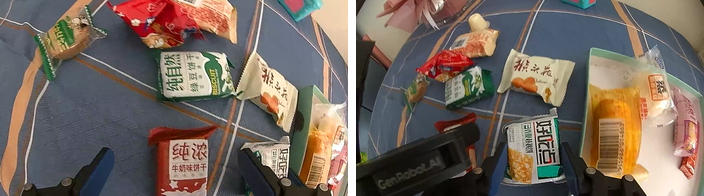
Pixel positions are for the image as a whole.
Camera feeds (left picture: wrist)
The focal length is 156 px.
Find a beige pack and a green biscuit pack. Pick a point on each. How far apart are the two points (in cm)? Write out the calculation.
Beige pack: pixel (211, 7), depth ≈ 13.4 cm
Green biscuit pack: pixel (194, 76), depth ≈ 12.5 cm
Difference in the image plane ≈ 8.0 cm
Depth difference = 13.4 − 12.5 = 0.9 cm
Total distance = √(difference in the image plane² + depth difference²) = √(8.0² + 0.9²) = 8.1 cm
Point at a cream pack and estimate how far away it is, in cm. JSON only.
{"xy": [269, 91], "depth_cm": 14.5}
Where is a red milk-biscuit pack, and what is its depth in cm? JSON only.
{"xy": [184, 169], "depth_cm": 11.1}
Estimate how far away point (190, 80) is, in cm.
12.4
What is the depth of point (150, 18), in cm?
10.2
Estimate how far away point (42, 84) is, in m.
0.117
